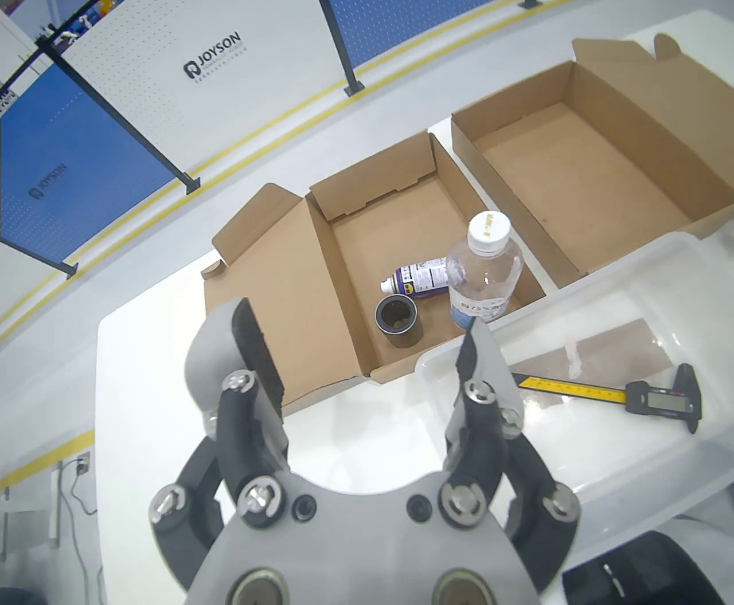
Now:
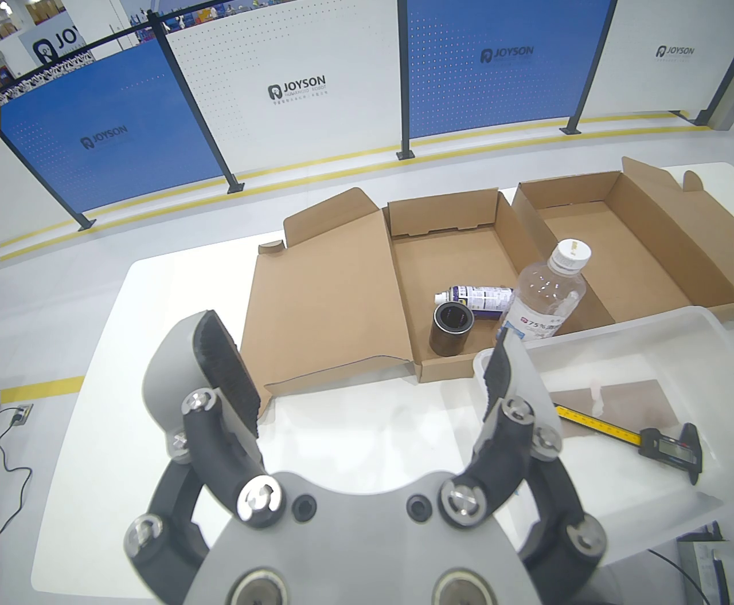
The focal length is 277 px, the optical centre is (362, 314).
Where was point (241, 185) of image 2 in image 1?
[197, 181]
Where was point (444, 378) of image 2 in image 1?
[406, 373]
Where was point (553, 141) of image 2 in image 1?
[513, 21]
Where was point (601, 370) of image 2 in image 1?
[575, 323]
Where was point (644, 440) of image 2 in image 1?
[630, 396]
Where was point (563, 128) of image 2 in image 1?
[521, 4]
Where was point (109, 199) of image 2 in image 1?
[81, 238]
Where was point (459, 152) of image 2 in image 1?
[412, 67]
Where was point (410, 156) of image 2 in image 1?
[360, 87]
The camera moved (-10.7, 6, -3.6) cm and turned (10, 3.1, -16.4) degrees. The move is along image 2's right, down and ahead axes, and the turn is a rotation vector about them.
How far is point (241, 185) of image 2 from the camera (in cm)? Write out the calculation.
Match in image 1: (197, 181)
Lens distortion: small
Without the rotation = (197, 181) rotated by (-10, -3.1, 16.4) degrees = (226, 193)
Parallax in x = 226 - 241 = -15 px
Pixels from centre = 226 - 362 = -136 px
Depth = (focal length * move right - pixels from centre * move ahead) / parallax = (277 * (-10.7) - (-136) * (-3.6)) / (-15) = (-2963.9 - 489.6) / (-15) = -3453.5 / (-15) = 230.2 cm
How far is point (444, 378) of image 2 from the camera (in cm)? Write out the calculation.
Match in image 1: (406, 373)
Lens distortion: small
Without the rotation = (406, 373) rotated by (-10, -3.1, 16.4) degrees = (367, 434)
Parallax in x = 367 - 444 = -77 px
Pixels from centre = 367 - 362 = 5 px
Depth = (focal length * move right - pixels from centre * move ahead) / parallax = (277 * (-10.7) - 5 * (-3.6)) / (-77) = (-2963.9 - (-18)) / (-77) = -2945.9 / (-77) = 38.3 cm
